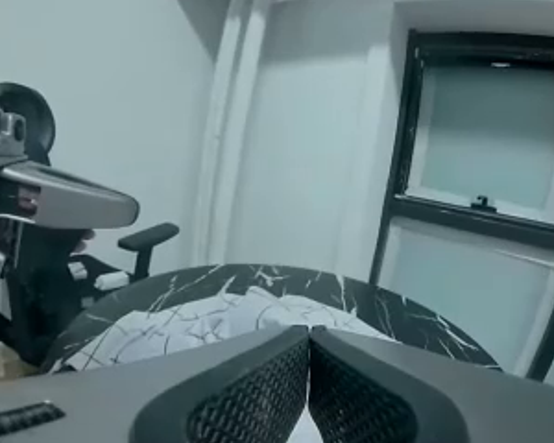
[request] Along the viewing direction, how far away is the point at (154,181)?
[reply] About 145.3 cm from the camera.
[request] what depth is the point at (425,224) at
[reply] About 121.6 cm from the camera.
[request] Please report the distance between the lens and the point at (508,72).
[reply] It's roughly 87.3 cm from the lens.
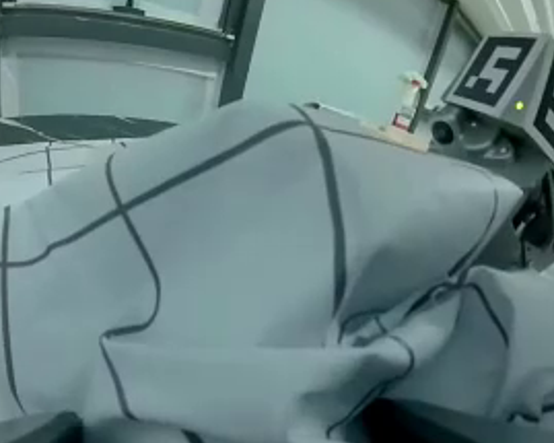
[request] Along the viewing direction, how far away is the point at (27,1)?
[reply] About 68.0 cm from the camera.
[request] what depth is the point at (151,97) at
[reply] About 111.3 cm from the camera.
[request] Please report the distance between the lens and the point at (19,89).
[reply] It's roughly 78.7 cm from the lens.
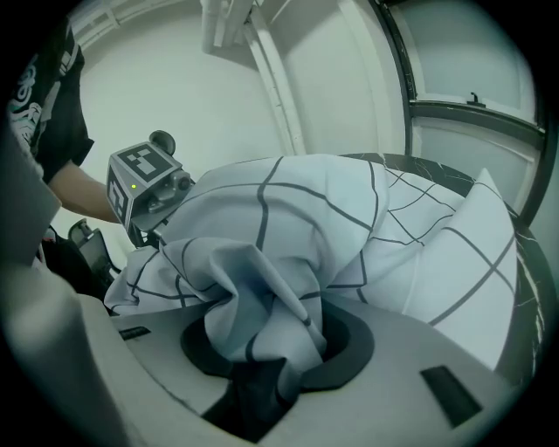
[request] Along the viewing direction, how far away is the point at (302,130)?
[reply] About 93.9 cm from the camera.
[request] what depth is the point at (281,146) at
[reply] About 127.1 cm from the camera.
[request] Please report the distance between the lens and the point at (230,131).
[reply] It's roughly 101.3 cm from the lens.
